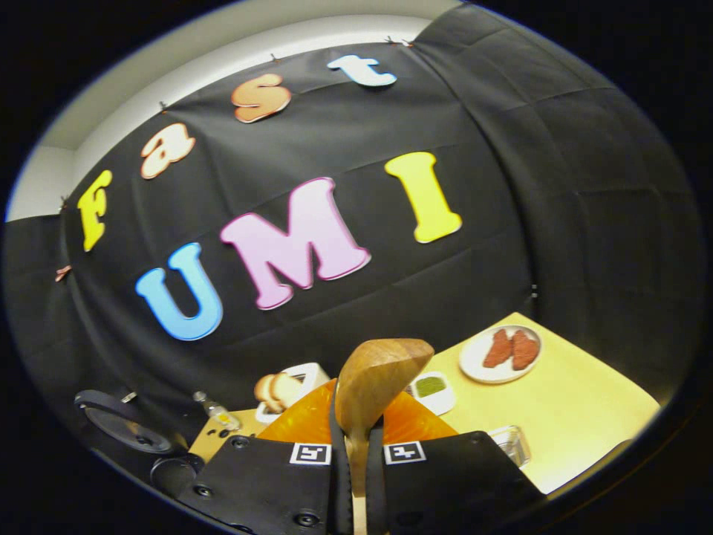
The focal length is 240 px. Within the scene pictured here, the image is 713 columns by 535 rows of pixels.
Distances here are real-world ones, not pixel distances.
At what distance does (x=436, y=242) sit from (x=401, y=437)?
687 mm

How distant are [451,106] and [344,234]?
0.73m

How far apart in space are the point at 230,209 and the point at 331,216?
30.5cm

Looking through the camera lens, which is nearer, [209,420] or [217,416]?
[217,416]

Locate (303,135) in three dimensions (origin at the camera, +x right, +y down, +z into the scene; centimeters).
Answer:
(-16.4, -47.1, 63.1)

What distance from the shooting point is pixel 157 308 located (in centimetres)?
60.8

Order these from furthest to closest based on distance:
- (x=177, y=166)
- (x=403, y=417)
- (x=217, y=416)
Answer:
(x=177, y=166)
(x=217, y=416)
(x=403, y=417)

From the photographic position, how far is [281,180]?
0.63 meters

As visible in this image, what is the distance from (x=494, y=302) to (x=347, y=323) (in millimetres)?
525

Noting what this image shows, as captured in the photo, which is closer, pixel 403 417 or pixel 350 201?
pixel 403 417

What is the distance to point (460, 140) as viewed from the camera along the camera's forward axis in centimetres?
68.1

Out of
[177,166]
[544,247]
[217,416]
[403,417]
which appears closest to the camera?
[403,417]

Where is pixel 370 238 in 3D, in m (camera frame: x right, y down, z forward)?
(0.039, -0.095, 0.675)

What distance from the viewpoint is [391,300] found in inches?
27.40

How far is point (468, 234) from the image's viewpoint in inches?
27.94

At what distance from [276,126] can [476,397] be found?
99.9cm

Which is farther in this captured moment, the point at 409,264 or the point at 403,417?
the point at 409,264

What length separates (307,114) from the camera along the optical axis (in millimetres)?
624

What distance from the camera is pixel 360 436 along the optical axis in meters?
0.08

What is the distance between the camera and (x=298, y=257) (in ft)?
2.14

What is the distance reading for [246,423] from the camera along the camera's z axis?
1.811 feet

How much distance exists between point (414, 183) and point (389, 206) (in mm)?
122

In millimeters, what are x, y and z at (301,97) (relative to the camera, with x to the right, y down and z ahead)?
(-188, -679, 618)
